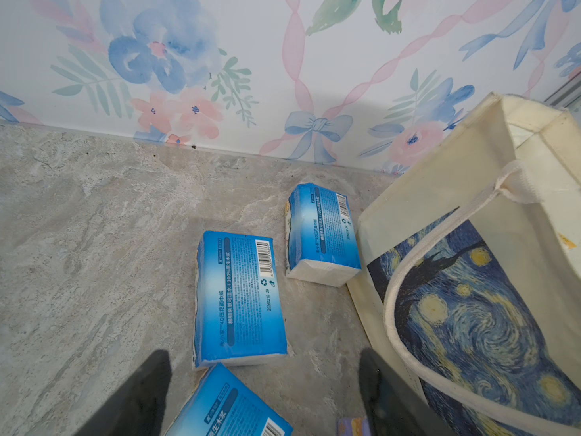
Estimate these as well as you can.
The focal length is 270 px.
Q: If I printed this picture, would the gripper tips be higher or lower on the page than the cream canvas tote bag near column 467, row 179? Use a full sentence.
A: The gripper tips are lower in the picture.
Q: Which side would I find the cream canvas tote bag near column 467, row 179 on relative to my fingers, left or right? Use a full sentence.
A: Aligning the TCP with the cream canvas tote bag near column 467, row 179 requires a shift to the right.
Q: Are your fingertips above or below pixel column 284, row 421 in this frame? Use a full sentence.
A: The fingertips appear above pixel column 284, row 421 in the frame.
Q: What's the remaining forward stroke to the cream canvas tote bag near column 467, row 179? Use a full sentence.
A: Projected onto the approach axis, the distance from the fingertips to the cream canvas tote bag near column 467, row 179 comes to 0.186 m.
